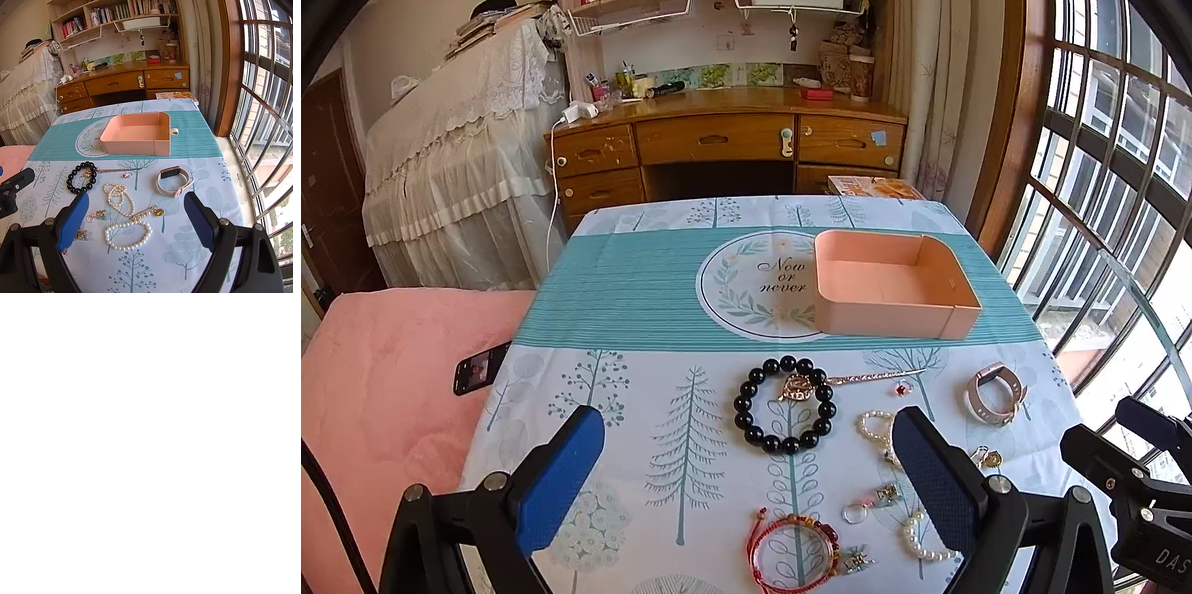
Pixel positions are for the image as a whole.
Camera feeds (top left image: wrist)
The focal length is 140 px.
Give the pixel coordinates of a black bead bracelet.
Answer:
[81, 177]

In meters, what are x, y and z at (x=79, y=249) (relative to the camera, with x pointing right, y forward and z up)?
(-0.124, 0.183, -0.193)

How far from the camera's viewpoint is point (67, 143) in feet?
1.410

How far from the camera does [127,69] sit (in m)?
0.913

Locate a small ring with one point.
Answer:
(126, 175)

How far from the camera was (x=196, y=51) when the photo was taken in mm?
747

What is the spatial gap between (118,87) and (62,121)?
59.5cm

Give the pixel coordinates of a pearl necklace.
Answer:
(119, 198)

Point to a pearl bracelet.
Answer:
[127, 234]

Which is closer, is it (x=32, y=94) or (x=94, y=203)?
(x=94, y=203)

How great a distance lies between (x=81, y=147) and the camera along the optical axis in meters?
0.400

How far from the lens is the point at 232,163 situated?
72.0 cm

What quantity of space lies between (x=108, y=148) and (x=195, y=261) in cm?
32.1

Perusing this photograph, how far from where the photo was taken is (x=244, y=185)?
0.597m

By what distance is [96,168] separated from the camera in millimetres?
316

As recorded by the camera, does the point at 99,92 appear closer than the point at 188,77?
No

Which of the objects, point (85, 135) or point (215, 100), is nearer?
point (85, 135)

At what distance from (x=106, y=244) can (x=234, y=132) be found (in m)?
0.983

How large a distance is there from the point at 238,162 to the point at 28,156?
4.309ft

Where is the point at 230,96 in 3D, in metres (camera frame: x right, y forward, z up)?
(0.509, 0.681, 0.309)

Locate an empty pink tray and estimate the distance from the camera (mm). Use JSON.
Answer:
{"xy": [136, 148], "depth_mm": 333}

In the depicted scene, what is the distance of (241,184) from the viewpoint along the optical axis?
0.607 metres

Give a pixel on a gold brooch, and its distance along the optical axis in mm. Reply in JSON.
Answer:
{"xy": [149, 213], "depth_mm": 231}
